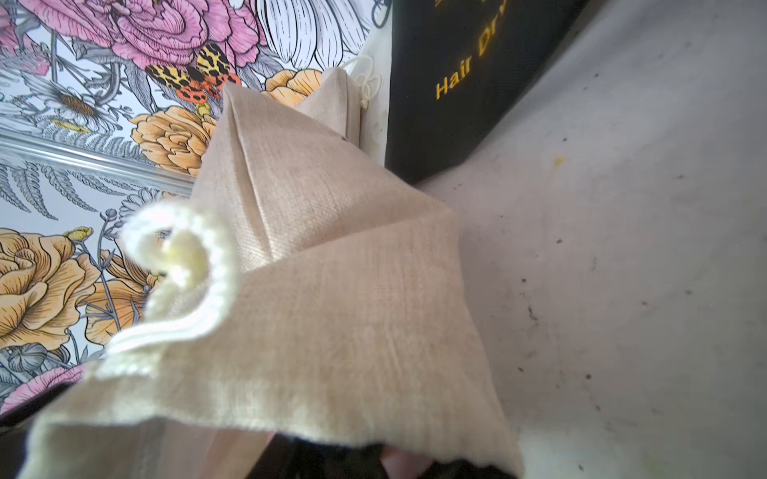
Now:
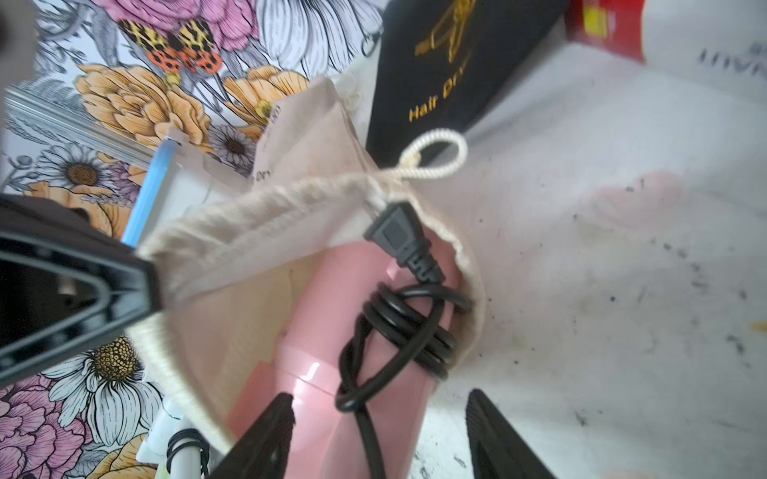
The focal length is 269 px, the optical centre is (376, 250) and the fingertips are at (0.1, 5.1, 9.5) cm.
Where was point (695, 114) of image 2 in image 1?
out of view
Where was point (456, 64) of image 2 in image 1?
[493, 2]
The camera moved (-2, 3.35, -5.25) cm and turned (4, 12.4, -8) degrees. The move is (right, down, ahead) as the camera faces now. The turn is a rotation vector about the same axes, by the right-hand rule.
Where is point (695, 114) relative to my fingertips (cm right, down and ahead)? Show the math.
Same point in image 1: out of view, so can't triangulate
Depth by eye ≈ 12.6 cm
Right of the camera ≈ 15.0 cm
Down from the camera ≈ -6.0 cm
Offset = (right, down, depth) - fingertips = (15.0, -6.0, 12.6) - (0.1, 5.1, 9.5) = (14.9, -11.1, 3.1) cm
Between the fingers? no
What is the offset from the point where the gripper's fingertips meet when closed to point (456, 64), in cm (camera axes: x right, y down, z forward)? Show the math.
Same point in image 1: (493, 2)
Lens distortion: small
Corrected for the turn = (493, 2) rotated by (-4, -12.4, 8) degrees = (452, 63)
Shift in x = 452 - 456 = -4 px, too small to triangulate
Depth by eye ≈ 23.8 cm
Right of the camera ≈ 7.1 cm
Down from the camera ≈ -15.4 cm
Offset = (right, down, depth) - fingertips = (7.1, -15.4, 23.8) - (0.1, 5.1, 9.5) = (7.0, -20.5, 14.3) cm
Between the fingers? no
